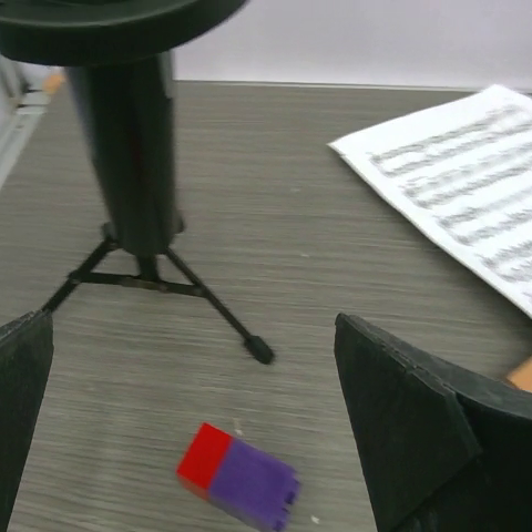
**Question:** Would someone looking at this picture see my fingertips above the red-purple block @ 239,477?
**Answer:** Yes

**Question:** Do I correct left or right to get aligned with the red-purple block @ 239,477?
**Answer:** Right

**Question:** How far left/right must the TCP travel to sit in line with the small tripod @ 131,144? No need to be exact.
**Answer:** Left by 2cm

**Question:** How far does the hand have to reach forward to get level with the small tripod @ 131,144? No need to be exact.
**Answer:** About 6cm

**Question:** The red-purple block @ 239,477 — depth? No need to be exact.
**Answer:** About 25cm

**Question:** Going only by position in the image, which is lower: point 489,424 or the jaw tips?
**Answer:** Point 489,424

